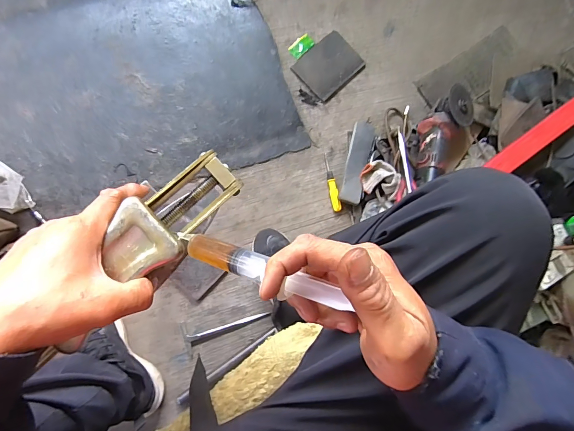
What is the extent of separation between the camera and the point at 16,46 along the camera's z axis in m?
0.603

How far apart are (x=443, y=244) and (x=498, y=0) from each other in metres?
0.879

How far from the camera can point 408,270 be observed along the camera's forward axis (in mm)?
323

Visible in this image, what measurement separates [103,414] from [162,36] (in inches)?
26.92

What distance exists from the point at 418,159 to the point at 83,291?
71.5cm

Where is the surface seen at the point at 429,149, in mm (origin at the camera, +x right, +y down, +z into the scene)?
(298, -140, 747)

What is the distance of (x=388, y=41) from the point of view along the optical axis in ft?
2.693

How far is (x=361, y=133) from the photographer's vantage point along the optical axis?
78.5 cm

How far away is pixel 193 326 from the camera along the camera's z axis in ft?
2.166

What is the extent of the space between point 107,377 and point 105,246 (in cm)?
34.0

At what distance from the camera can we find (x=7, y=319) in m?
0.195

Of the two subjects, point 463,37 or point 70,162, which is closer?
point 70,162

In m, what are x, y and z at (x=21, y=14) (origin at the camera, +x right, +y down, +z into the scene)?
(-0.508, -0.384, 0.614)

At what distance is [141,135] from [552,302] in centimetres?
83.2

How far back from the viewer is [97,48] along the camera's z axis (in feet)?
2.120

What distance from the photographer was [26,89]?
60.0 centimetres

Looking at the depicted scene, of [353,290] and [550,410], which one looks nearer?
[353,290]

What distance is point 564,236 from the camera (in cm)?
65.7

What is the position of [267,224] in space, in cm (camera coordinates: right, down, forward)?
(-4.4, 1.8, 72.5)

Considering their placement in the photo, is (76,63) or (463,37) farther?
(463,37)

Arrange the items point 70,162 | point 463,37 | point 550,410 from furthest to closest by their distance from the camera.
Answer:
point 463,37 > point 70,162 > point 550,410

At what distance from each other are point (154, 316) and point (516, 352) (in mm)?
583

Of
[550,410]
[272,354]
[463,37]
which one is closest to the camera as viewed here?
[550,410]
